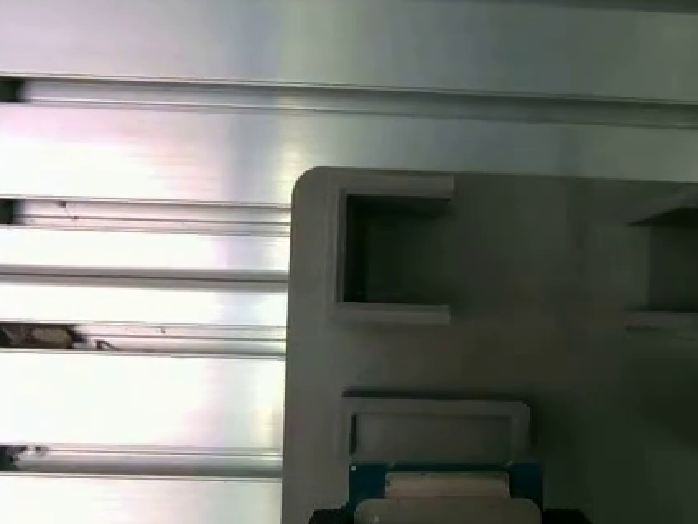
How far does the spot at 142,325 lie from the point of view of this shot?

8.6 inches.

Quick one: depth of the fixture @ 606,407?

About 7.9 inches.

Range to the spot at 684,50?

I'd say 8.3 inches.

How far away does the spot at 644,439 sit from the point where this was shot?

About 7.9 inches from the camera.

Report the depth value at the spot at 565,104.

It's roughly 8.4 inches from the lens.

